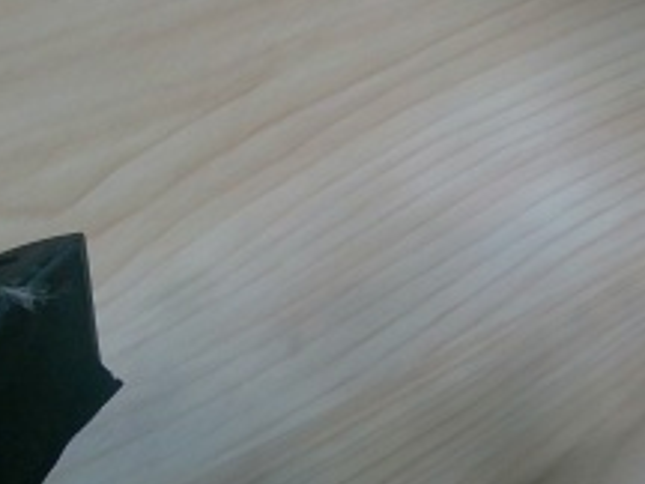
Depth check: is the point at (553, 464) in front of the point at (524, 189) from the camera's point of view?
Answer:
yes
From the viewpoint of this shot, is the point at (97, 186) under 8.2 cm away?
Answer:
no
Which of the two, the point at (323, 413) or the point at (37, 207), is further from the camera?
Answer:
the point at (37, 207)
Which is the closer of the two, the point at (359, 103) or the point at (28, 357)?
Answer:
the point at (28, 357)
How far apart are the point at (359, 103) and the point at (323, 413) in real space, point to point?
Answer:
8.2 cm
